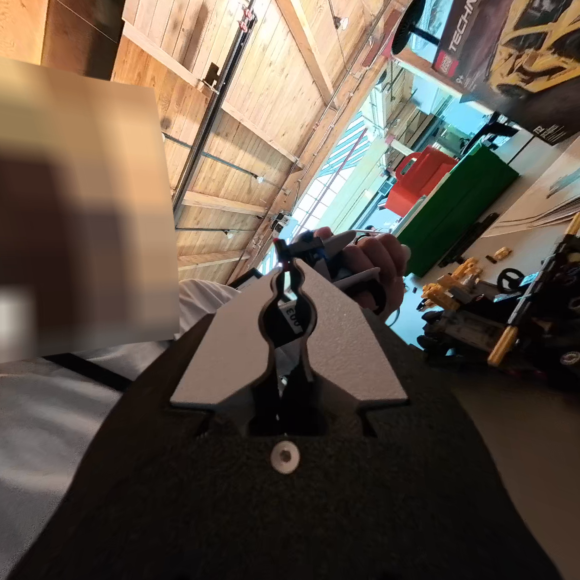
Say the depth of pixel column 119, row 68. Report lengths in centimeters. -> 207.4
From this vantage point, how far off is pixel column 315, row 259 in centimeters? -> 15.0
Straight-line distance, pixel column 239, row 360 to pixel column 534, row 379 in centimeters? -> 17.5
